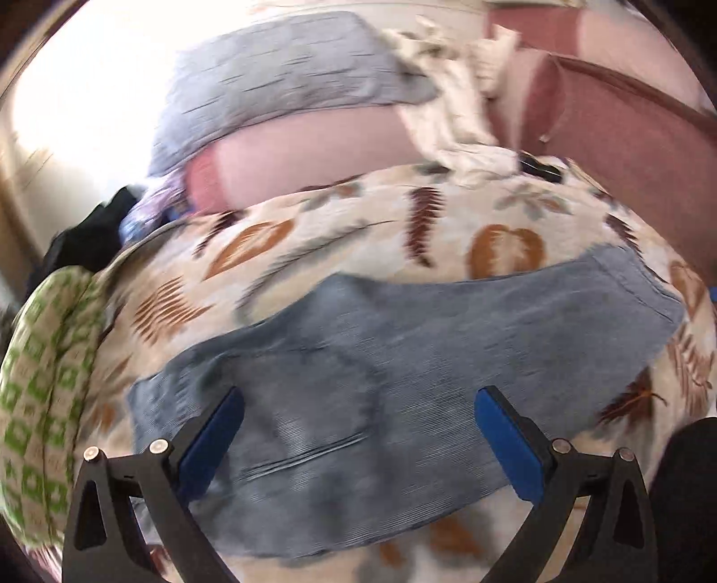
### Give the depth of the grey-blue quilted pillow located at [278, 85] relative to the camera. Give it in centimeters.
About 39.3 centimeters from the camera.

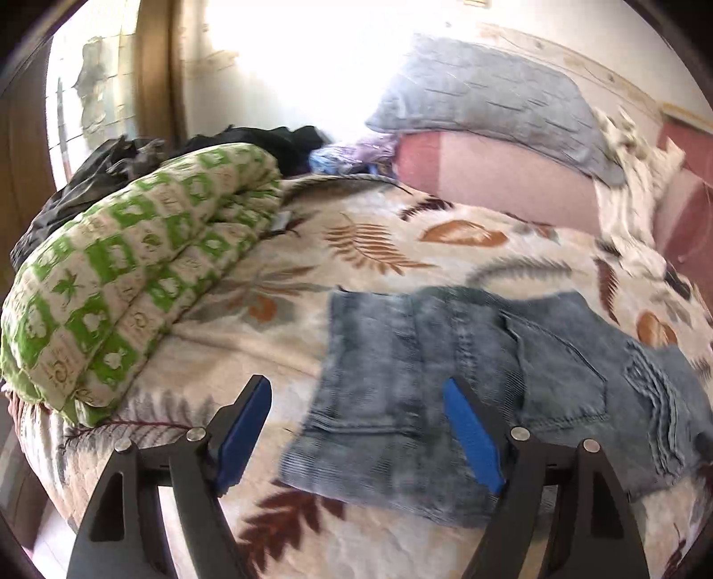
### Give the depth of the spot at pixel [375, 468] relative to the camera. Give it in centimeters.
About 11.7 centimeters from the camera.

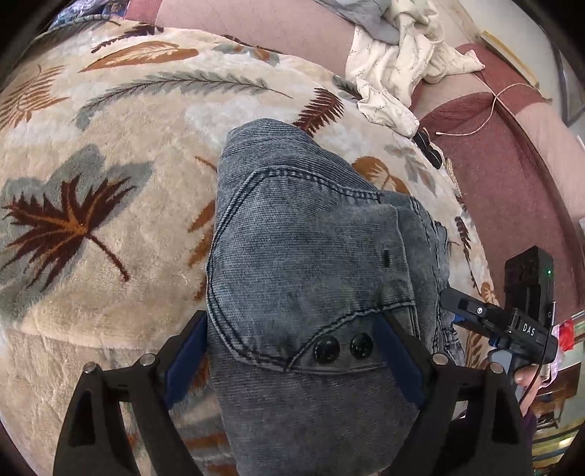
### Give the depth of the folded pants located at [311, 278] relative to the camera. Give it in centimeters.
About 10.6 centimeters from the camera.

